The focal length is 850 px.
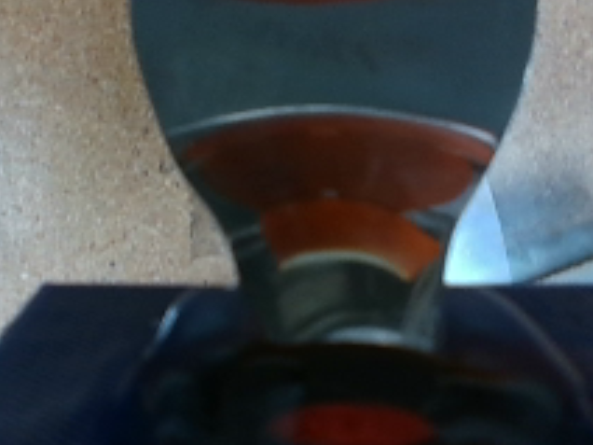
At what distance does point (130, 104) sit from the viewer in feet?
0.831

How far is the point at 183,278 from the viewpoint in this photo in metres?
0.266

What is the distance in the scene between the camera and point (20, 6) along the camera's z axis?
244 millimetres

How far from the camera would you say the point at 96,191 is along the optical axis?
257mm

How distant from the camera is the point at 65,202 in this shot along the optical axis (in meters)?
0.257

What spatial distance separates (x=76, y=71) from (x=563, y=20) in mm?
149

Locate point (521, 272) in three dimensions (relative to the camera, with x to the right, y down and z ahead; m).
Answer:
(0.071, 0.016, 0.277)

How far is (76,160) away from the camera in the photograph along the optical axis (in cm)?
25.5

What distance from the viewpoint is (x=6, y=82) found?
9.75 inches

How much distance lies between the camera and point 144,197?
0.259m

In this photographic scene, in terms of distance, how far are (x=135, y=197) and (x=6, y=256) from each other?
0.140 feet

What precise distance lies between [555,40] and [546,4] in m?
0.011

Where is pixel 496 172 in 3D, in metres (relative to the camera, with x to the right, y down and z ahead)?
(0.063, -0.016, 0.273)

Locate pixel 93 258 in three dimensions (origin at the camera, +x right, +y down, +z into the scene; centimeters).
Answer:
(-6.2, 1.1, 26.1)

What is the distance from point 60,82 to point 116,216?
44mm

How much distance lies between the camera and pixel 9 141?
25.1cm
